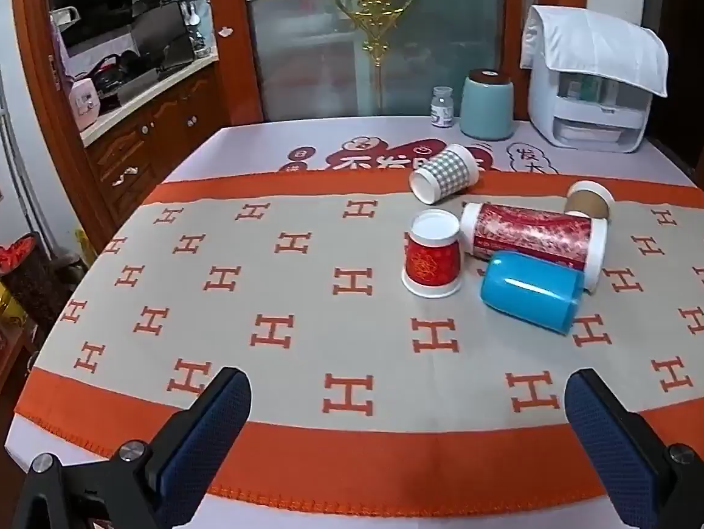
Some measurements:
Question: Pick the larger one by real-world size: the teal canister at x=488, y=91 or the blue plastic cup at x=538, y=291.
Answer: teal canister

Question: From the tall red patterned cup at x=430, y=272 to the teal canister at x=488, y=91: what is the 3D move in camera-relative left/right, up/down and forward/back? Give it in centimetres.
Answer: 13.8 right, 35.0 up and 26.5 forward

Question: Tell me the move, in the camera's own directions (left/right, up/down, forward/back), that brings the blue plastic cup at x=538, y=291 to where the tall red patterned cup at x=430, y=272 is. Give it in centimetres.
Answer: 10.5 left, 1.8 up and 4.6 forward

Question: Is the width of the tall red patterned cup at x=430, y=272 shorter than 10 centimeters? Write 1 for yes and 0 for no.
Answer: 1

